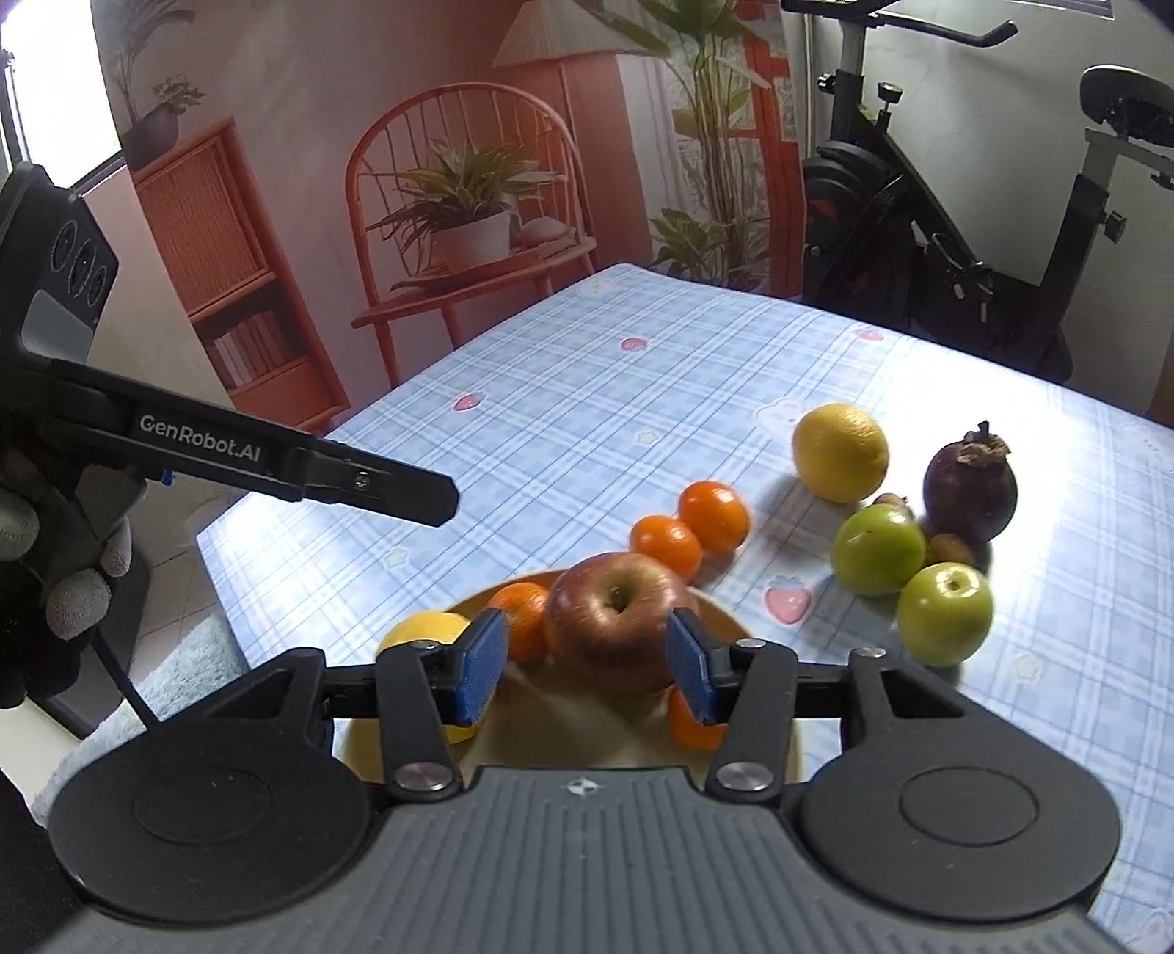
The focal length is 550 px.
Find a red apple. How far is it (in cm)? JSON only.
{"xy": [609, 607], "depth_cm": 21.1}
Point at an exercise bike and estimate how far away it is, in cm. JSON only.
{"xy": [886, 256], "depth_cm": 96.1}
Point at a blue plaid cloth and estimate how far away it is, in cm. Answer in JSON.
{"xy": [572, 422], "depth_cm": 41.4}
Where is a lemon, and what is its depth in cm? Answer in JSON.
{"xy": [841, 448], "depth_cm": 26.9}
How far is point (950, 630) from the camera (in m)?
0.187
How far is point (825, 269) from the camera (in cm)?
111.8
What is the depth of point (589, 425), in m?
0.408
